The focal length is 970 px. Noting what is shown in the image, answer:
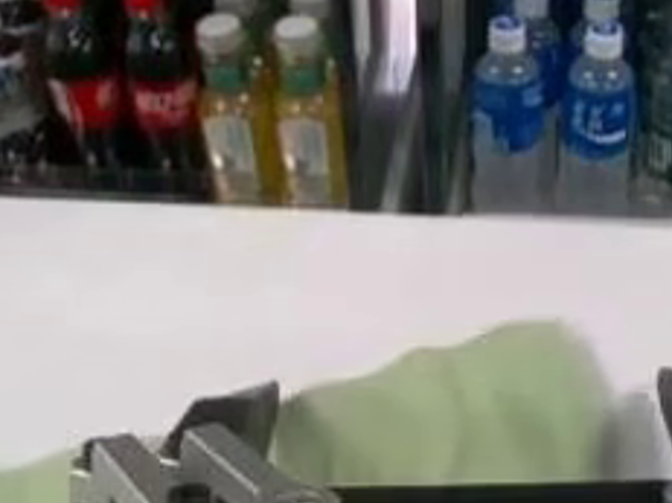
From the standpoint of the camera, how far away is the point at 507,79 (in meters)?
0.81

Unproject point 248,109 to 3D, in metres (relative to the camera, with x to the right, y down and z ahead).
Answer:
(-0.077, -0.131, 0.889)

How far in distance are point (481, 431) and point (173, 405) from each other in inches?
2.82

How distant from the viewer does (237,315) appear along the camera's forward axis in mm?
252

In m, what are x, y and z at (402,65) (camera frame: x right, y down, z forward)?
(0.051, -0.138, 0.709)

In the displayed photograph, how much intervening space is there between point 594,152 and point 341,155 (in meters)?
0.23

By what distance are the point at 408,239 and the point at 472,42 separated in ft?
2.10

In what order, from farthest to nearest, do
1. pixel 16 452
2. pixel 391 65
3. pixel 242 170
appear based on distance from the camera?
pixel 242 170, pixel 391 65, pixel 16 452

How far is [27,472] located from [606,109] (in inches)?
26.50

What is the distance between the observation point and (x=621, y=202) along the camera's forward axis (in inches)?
33.83

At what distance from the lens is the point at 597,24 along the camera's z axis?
0.81m

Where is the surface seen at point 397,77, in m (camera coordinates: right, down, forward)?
(0.047, -0.130, 0.711)

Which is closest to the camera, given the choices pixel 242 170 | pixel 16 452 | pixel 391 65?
pixel 16 452

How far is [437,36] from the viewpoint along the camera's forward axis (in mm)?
776

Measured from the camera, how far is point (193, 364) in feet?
0.79

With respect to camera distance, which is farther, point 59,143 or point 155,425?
point 59,143

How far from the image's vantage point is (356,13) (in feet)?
2.21

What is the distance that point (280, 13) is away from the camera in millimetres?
911

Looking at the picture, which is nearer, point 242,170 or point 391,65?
point 391,65

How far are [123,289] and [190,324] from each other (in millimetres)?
24

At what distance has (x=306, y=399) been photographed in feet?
0.75

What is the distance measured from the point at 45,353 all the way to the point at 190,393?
41 millimetres
